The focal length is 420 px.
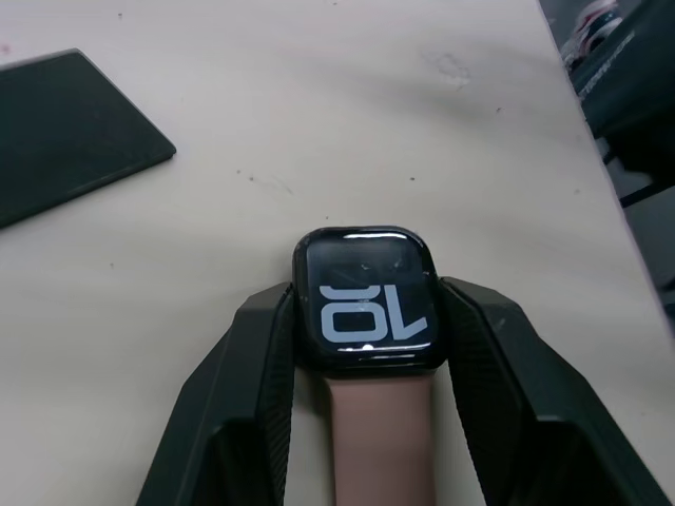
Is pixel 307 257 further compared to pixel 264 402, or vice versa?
pixel 307 257

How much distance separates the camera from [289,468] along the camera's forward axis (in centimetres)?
8.6

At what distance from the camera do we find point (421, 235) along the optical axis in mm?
129

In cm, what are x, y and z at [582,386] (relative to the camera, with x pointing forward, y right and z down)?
(6.2, 3.7, 2.1)

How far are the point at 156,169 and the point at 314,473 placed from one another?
0.097 m

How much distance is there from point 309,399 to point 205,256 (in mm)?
47

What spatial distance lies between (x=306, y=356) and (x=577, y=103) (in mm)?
191

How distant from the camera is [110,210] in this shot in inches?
4.51

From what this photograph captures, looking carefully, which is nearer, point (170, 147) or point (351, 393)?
point (351, 393)

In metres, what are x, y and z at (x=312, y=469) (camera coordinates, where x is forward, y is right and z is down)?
(0.085, -0.005, 0.046)

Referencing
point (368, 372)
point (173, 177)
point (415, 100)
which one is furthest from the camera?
point (415, 100)

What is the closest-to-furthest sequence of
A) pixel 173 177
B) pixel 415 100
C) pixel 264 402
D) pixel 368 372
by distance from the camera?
pixel 264 402, pixel 368 372, pixel 173 177, pixel 415 100

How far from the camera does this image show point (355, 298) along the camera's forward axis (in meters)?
0.095

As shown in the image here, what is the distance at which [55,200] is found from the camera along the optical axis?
109 millimetres

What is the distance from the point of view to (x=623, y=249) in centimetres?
14.2

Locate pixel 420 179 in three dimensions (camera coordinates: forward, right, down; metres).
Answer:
(0.143, 0.029, -0.025)

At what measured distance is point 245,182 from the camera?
0.128 meters

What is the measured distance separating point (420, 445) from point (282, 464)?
1.21 inches

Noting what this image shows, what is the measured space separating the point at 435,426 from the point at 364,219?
6.3cm

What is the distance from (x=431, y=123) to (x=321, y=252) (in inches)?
3.60

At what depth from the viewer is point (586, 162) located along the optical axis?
0.561ft

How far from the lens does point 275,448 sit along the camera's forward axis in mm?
67

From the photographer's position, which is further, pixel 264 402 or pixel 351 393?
pixel 351 393
